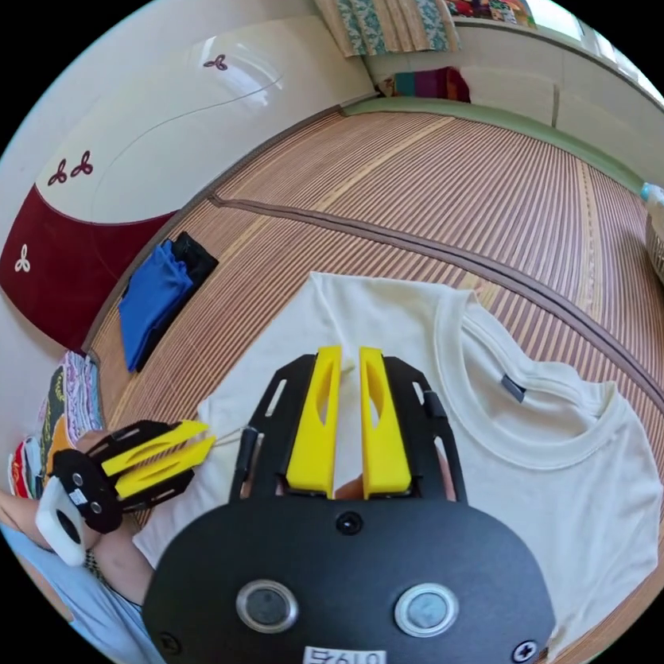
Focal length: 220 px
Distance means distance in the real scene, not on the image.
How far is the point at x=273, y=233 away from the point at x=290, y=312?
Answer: The segment joining the point at x=273, y=233 and the point at x=290, y=312 has a length of 0.249 m.
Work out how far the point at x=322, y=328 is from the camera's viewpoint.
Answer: The distance from the camera to the point at x=322, y=328 is 0.252 m.
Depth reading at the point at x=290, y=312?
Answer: From where the picture was taken, the point at x=290, y=312 is about 0.281 m away.
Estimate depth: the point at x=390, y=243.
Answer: From where the picture was taken, the point at x=390, y=243 is about 0.304 m away.
